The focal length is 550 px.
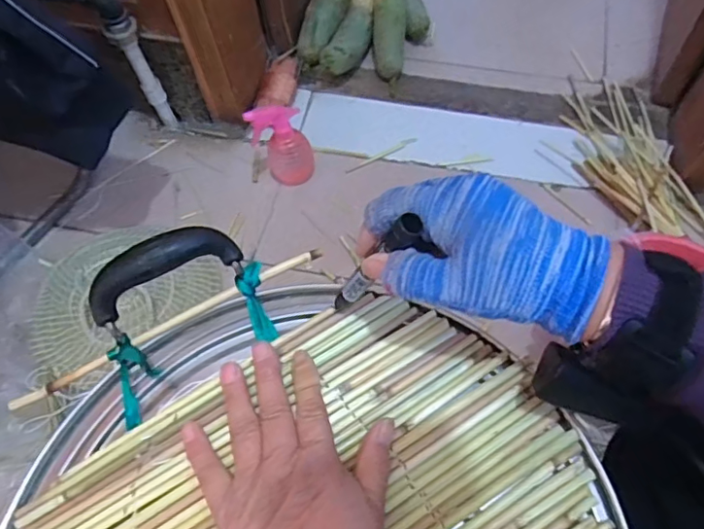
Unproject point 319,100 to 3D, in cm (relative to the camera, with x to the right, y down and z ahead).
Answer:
(-6.2, -32.3, 108.1)

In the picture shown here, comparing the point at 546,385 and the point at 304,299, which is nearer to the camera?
the point at 546,385

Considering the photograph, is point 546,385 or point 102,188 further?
point 102,188

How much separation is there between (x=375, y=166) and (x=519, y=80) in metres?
0.374

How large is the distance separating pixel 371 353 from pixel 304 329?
0.165 feet

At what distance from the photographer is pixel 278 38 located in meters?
1.099

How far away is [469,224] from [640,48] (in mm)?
1081

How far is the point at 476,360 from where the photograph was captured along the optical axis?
365 millimetres

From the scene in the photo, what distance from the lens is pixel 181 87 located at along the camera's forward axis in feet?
3.363

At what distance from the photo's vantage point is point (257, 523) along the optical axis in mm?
300

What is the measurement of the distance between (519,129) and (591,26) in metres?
0.361

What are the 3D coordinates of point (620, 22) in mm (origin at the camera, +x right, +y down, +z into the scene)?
(581, -521, 1151)

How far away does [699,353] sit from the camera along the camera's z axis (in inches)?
9.91

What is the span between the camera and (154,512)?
0.337 m

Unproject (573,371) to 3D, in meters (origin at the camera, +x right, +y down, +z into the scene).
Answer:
(0.124, 0.060, 0.303)

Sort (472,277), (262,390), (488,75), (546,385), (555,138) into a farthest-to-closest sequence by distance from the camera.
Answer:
(488,75) > (555,138) > (262,390) > (546,385) > (472,277)

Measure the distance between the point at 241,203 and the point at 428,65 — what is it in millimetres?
491

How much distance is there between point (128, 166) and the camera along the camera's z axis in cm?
104.8

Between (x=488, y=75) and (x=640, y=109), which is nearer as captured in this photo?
(x=640, y=109)

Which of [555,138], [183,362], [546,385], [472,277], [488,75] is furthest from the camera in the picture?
[488,75]

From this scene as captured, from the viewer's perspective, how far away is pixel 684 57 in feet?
3.139

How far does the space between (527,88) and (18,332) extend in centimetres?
101.5

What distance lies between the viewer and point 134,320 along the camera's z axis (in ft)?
2.839
